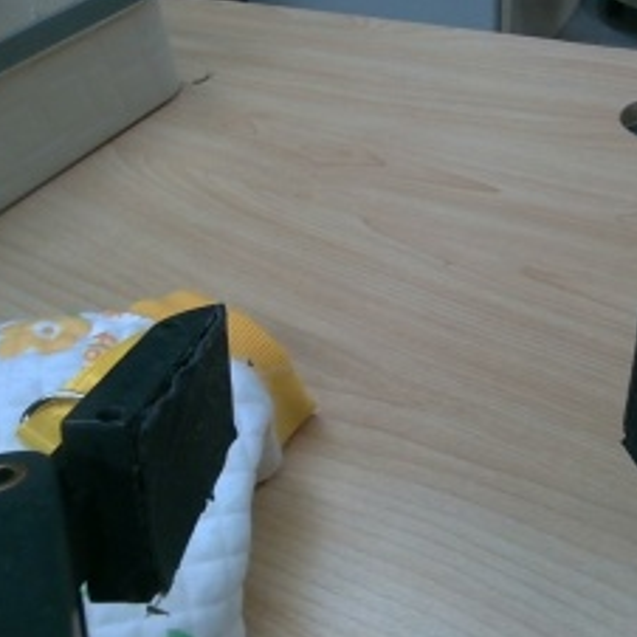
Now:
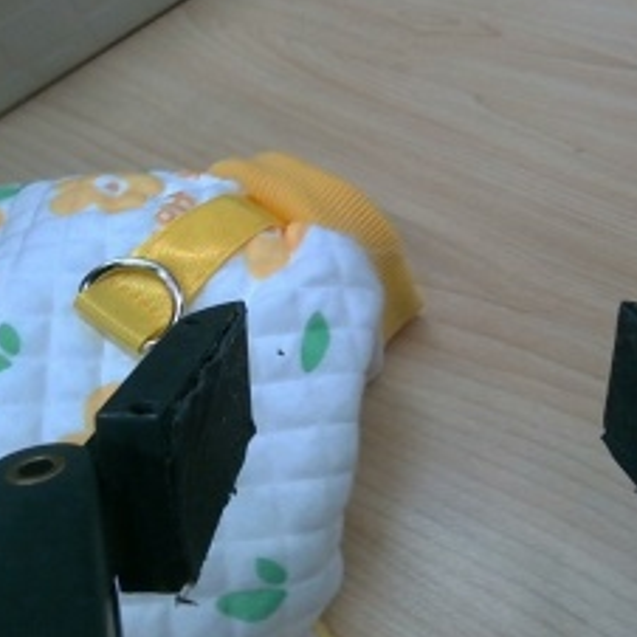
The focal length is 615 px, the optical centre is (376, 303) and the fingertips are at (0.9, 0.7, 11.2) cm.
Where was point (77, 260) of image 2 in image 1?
[19, 397]
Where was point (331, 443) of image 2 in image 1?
[228, 531]
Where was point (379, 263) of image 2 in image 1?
[269, 380]
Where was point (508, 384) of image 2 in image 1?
[388, 468]
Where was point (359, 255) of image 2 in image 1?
[251, 375]
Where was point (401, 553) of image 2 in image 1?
[300, 621]
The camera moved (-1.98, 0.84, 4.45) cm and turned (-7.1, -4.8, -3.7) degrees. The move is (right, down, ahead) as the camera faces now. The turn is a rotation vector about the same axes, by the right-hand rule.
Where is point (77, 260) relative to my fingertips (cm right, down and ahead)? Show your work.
Match in image 1: (19, 397)
Lens distortion: small
Without the rotation = (19, 397) rotated by (7.1, 4.8, 3.7) degrees = (85, 297)
Shift in y = 297 − 260 = 37 px
Pixels from centre = 297 − 303 = -6 px
Depth = (focal length × move down − pixels from centre × move ahead) ÷ shift = (615 × 0.84 − (-6) × 4.45) ÷ 37 = (516.6 − (-26.7)) ÷ 37 = 543.3 ÷ 37 = 14.7 cm
Right of the camera = (x − centre x) × depth ÷ focal length = (77 − 376) × 14.7 ÷ 615 = -7.1 cm
Down from the camera = (y − centre y) × depth ÷ focal length = (260 − 303) × 14.7 ÷ 615 = -1.0 cm
From the fingertips = (right, down, depth) − fingertips = (-7.1, -1.0, 14.7) − (0.9, 0.7, 11.2) = (-8.0, -1.7, 3.5) cm
Between the fingers? no
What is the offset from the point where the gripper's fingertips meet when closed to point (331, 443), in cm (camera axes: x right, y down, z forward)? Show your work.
Match in image 1: (228, 531)
Lens distortion: small
Without the rotation = (228, 531) rotated by (7.1, 4.8, 3.7) degrees = (275, 437)
Shift in x = 275 − 331 = -56 px
Pixels from centre = 275 − 376 = -101 px
Depth = (focal length × move right − pixels from centre × move ahead) ÷ shift = (615 × (-1.98) − (-101) × 4.45) ÷ (-56) = (-1217.7 − (-449.45)) ÷ (-56) = -768.25 ÷ (-56) = 13.7 cm
Right of the camera = (x − centre x) × depth ÷ focal length = (331 − 376) × 13.7 ÷ 615 = -1.0 cm
Down from the camera = (y − centre y) × depth ÷ focal length = (443 − 303) × 13.7 ÷ 615 = 3.1 cm
From the fingertips = (right, down, depth) − fingertips = (-1.0, 3.1, 13.7) − (0.9, 0.7, 11.2) = (-1.9, 2.4, 2.5) cm
Between the fingers? no
